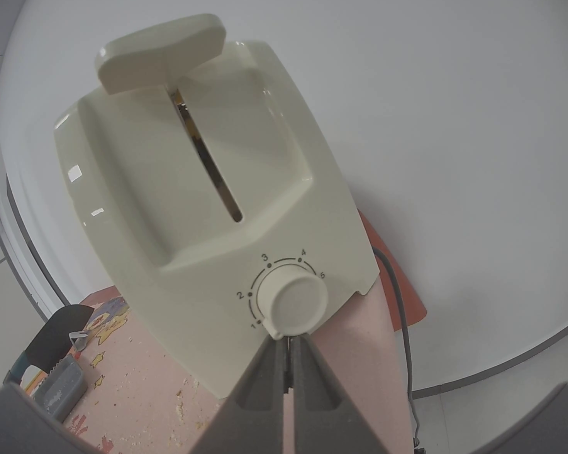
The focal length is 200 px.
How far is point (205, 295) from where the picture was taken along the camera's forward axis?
0.08 meters

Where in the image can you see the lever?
(160, 51)

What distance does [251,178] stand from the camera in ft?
0.29

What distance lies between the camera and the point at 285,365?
69 mm

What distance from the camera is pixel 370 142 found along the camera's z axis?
240 mm

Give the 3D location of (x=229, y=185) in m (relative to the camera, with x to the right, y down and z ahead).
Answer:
(-0.023, -0.018, 0.084)

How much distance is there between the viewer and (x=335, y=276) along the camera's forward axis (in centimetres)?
10.7

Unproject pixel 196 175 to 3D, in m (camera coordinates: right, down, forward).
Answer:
(-0.036, -0.021, 0.077)

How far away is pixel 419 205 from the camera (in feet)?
0.82

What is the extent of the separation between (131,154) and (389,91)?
0.28 metres

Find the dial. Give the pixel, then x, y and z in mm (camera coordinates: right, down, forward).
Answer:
(292,305), at (4, 33, 81)

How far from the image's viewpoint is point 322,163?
0.10 m

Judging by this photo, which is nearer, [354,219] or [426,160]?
[354,219]

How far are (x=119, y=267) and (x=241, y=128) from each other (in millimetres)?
77

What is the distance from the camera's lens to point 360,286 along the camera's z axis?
120 millimetres

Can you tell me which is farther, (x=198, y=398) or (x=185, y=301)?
(x=198, y=398)

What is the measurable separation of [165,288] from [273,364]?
0.168ft
